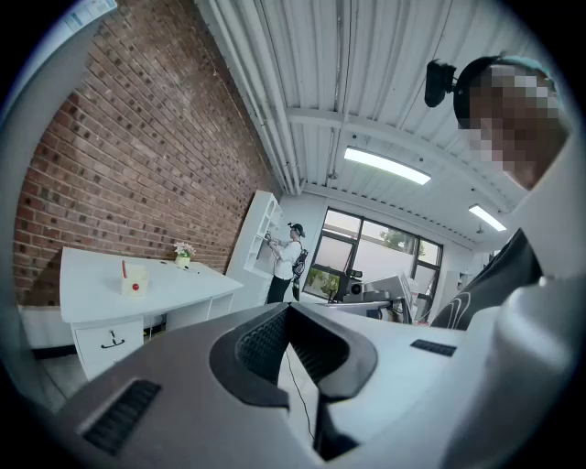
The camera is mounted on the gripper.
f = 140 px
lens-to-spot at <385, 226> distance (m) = 3.11
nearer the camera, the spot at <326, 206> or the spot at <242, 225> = spot at <242, 225>
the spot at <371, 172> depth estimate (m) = 2.16
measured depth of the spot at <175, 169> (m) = 0.81
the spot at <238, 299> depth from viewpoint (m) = 1.72
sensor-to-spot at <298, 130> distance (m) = 1.78
